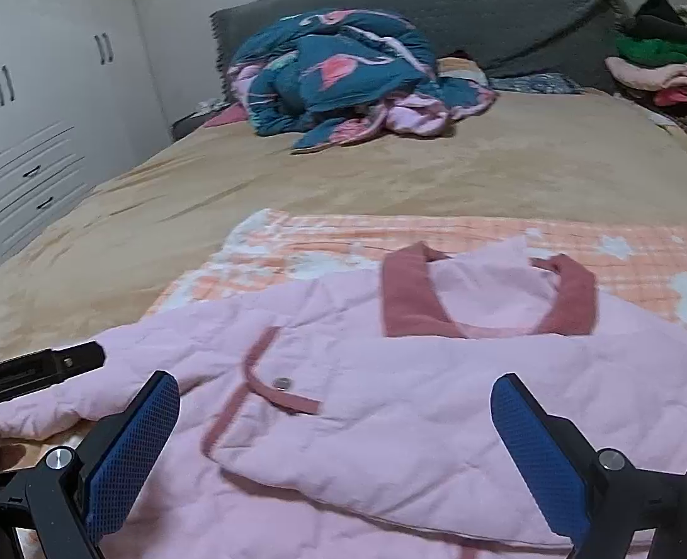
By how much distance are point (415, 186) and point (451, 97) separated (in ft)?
1.983

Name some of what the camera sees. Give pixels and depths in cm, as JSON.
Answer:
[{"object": "pink quilted jacket", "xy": [402, 424], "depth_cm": 24.6}, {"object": "bed", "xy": [465, 172], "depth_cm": 73.4}]

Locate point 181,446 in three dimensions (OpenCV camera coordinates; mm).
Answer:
(-135, 141, 282)

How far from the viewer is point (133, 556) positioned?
19.7cm

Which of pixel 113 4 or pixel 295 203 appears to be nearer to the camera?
pixel 295 203

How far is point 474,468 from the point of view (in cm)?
20.3

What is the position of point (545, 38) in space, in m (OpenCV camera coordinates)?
(0.926, -1.089, 1.330)

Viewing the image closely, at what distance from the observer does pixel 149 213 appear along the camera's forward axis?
0.865 meters

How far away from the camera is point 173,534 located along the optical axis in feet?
0.711

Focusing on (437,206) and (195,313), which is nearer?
(195,313)

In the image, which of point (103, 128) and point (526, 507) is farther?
point (103, 128)

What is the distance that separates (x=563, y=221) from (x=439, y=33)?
1.445m

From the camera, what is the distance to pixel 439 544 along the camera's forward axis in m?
0.198

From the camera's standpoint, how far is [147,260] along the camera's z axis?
660mm

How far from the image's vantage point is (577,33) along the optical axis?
1.258m

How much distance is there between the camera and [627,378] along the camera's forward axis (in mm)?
228

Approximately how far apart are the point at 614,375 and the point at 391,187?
560mm

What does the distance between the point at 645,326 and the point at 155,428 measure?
410 millimetres
